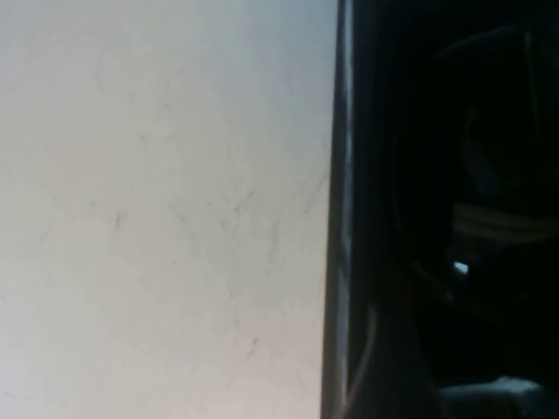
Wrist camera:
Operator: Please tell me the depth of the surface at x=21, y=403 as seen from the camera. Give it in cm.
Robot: Its depth is about 16.7 cm.
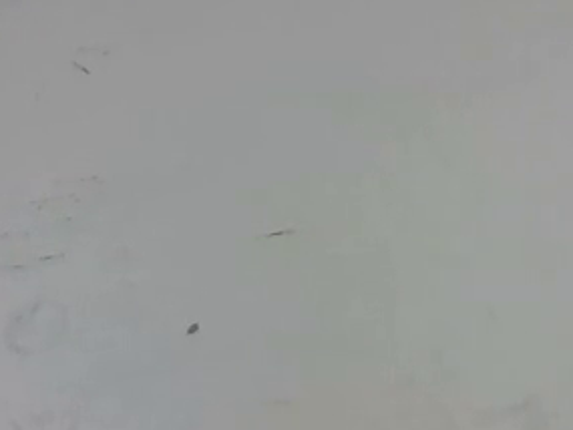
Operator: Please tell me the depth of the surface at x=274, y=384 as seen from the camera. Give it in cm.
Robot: Its depth is about 33.8 cm.
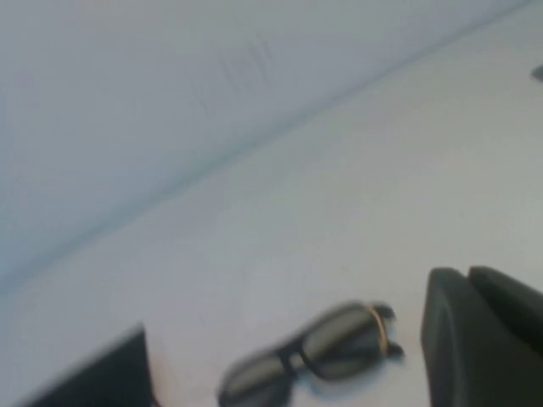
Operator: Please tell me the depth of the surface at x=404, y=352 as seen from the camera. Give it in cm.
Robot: Its depth is about 34.6 cm.
